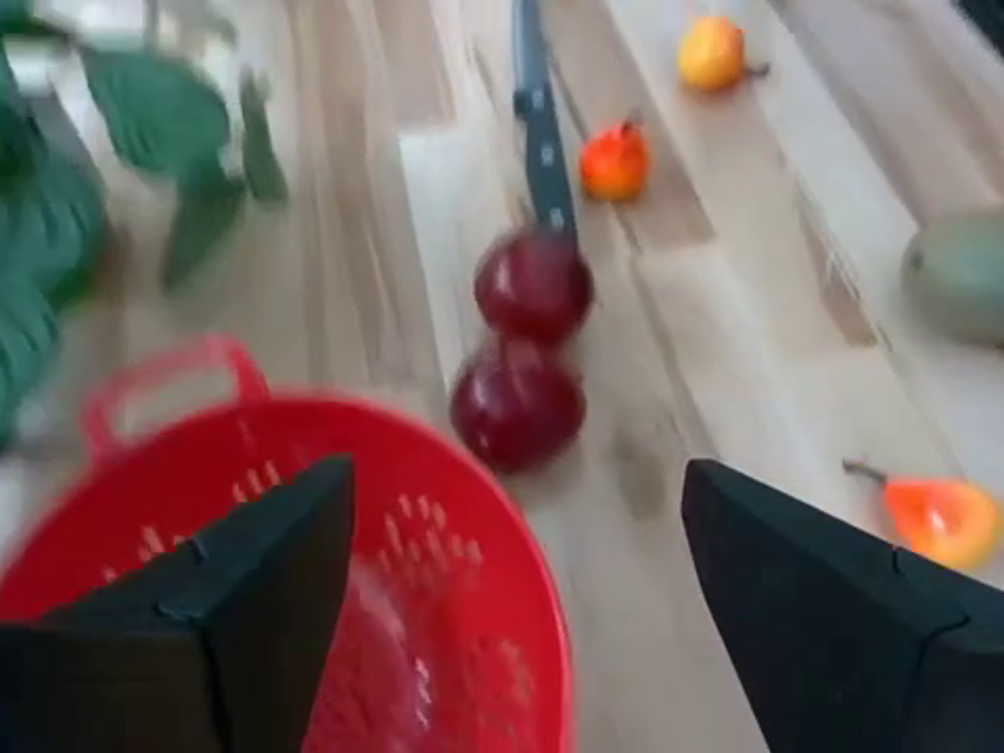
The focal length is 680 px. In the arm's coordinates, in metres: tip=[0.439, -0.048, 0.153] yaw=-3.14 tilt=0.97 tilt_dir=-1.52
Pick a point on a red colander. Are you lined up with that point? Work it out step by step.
Red colander: pixel (448, 668)
Spot straight below the gripper: (524, 636)
Error right in the image ≈ -0.024 m
Error up in the image ≈ 0.002 m
Image right, in the arm's axes = (cos(yaw), sin(yaw)) = (cos(-3.14), sin(-3.14)) = (-1.000, -0.002)
Image up, in the arm's axes = (-sin(yaw), cos(yaw)) = (0.002, -1.000)
Move = error right × image right + error up × image up = -0.024 × (-1.000, -0.002) + 0.002 × (0.002, -1.000) = (0.024, -0.002) m
Goal = tip + move = (0.439, -0.048) + (0.024, -0.002) = (0.463, -0.050) m
Distance to move = √(0.024² + (-0.002)²) = 0.024 m
Lined up (within 0.02 m)? 0.024 ≥ 0.02, so no
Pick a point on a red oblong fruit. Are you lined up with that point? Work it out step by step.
Red oblong fruit: pixel (532, 281)
Spot straight below the gripper: (524, 636)
Error right in the image ≈ 0.009 m
Error up in the image ≈ 0.128 m
Image right, in the arm's axes = (cos(yaw), sin(yaw)) = (cos(-3.14), sin(-3.14)) = (-1.000, -0.002)
Image up, in the arm's axes = (-sin(yaw), cos(yaw)) = (0.002, -1.000)
Move = error right × image right + error up × image up = 0.009 × (-1.000, -0.002) + 0.128 × (0.002, -1.000) = (-0.009, -0.128) m
Goal = tip + move = (0.439, -0.048) + (-0.009, -0.128) = (0.430, -0.176) m
Distance to move = √((-0.009)² + (-0.128)²) = 0.128 m
Lined up (within 0.02 m)? 0.128 ≥ 0.02, so no
